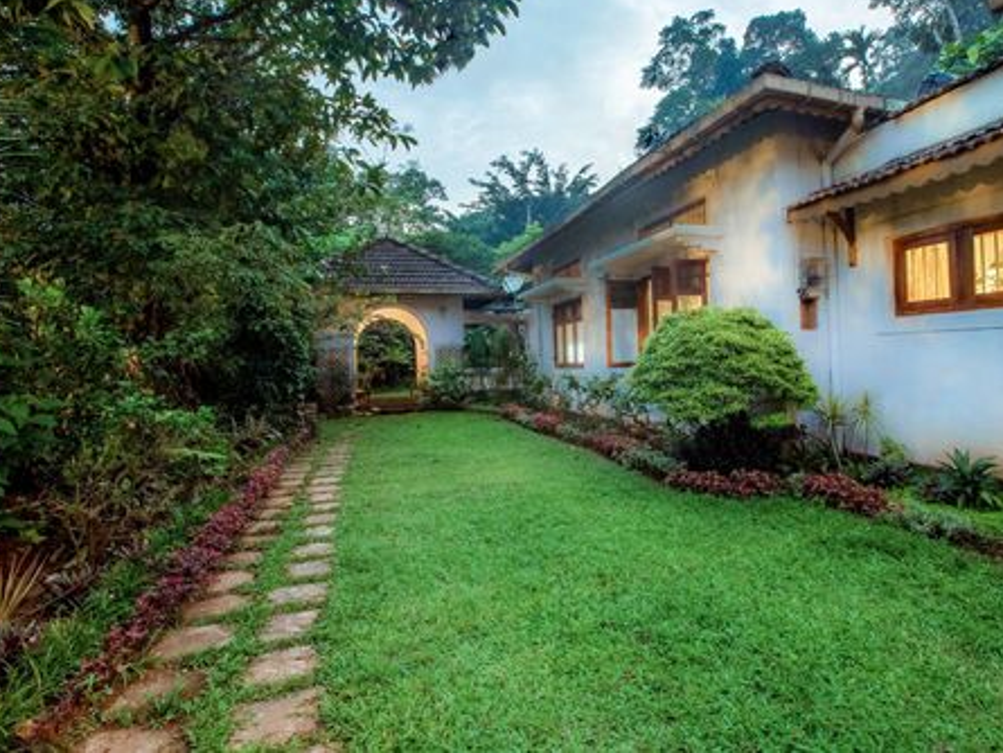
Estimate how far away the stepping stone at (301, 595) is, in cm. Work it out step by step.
Opposite edges: (267, 596), (327, 592)
Real size ≈ 37.6 cm
Apparent size = √((327 − 267)² + (596 − 592)²) = 60 px
Focal length ≈ 550 px
Depth = focal length × real size ÷ apparent size = 550 × 37.6 ÷ 60 = 344.7 cm
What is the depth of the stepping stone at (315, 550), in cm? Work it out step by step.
Opposite edges: (292, 551), (333, 548)
Real size ≈ 31.9 cm
Apparent size = √((333 − 292)² + (551 − 548)²) = 41 px
Depth = focal length × real size ÷ apparent size = 550 × 31.9 ÷ 41 = 427.9 cm
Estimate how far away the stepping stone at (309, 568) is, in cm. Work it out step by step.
Opposite edges: (287, 571), (331, 567)
Real size ≈ 30.7 cm
Apparent size = √((331 − 287)² + (571 − 567)²) = 44 px
Depth = focal length × real size ÷ apparent size = 550 × 30.7 ÷ 44 = 383.8 cm
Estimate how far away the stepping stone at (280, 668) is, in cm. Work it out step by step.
Opposite edges: (244, 676), (317, 657)
Real size ≈ 35.4 cm
Apparent size = √((317 − 244)² + (676 − 657)²) = 75 px
Depth = focal length × real size ÷ apparent size = 550 × 35.4 ÷ 75 = 259.6 cm
